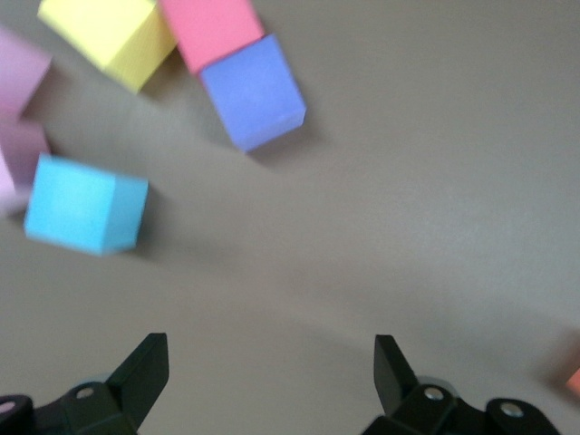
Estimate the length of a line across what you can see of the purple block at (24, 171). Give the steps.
Real span ≈ 7.4 cm
Edges: (24, 121), (24, 207)
Span in pixels = 207 - 121 = 86 px
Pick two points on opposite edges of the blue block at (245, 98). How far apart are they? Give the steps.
Real span ≈ 6.0 cm
Edges: (218, 112), (292, 77)
Span in pixels = √((292 - 218)² + (112 - 77)²) = 82 px
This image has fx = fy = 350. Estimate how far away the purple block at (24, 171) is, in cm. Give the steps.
Distance from the camera = focal length · real span / span in pixels = 350 · 7.4 / 86 = 30.1 cm
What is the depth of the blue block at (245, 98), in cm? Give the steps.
Distance from the camera = focal length · real span / span in pixels = 350 · 6.0 / 82 = 25.6 cm
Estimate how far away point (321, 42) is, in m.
0.315
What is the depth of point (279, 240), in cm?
32.7
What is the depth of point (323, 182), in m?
0.324
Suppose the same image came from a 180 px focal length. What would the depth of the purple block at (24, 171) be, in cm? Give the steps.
Distance from the camera = focal length · real span / span in pixels = 180 · 7.4 / 86 = 15.5 cm
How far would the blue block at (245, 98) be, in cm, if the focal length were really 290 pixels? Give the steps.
Distance from the camera = focal length · real span / span in pixels = 290 · 6.0 / 82 = 21.2 cm
